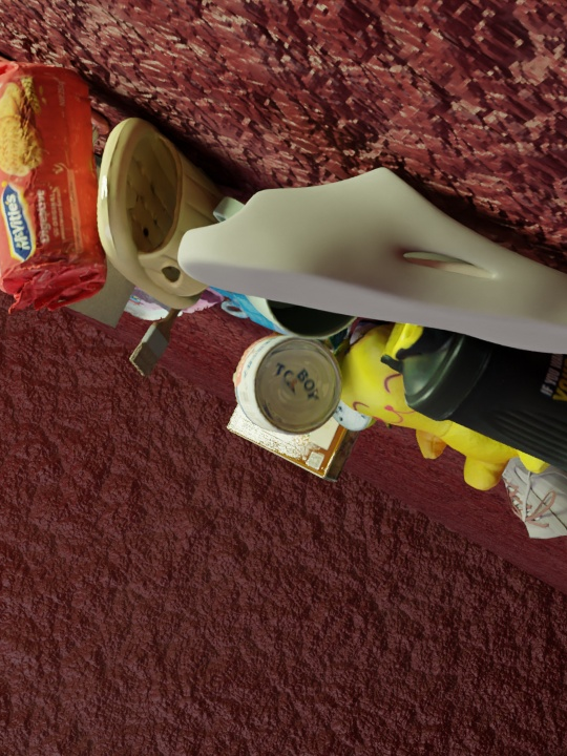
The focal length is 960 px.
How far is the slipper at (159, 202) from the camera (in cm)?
75.4
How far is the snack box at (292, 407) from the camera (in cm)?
113.3
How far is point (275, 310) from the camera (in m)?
0.65
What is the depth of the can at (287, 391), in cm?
81.9
